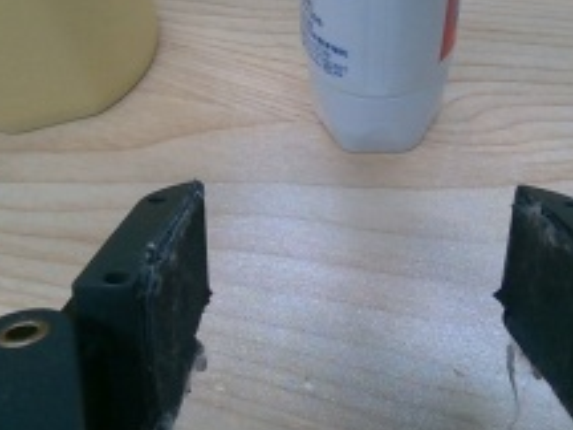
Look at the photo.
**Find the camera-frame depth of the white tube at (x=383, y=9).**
11.8 centimetres

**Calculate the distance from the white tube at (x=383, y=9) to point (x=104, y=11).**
8.2 centimetres

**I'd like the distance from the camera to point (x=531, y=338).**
9.4 centimetres

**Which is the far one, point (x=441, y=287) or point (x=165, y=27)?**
point (x=165, y=27)

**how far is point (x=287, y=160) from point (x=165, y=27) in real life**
7.4 centimetres

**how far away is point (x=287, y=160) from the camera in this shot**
16.4 centimetres

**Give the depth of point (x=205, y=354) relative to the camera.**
13.8 centimetres

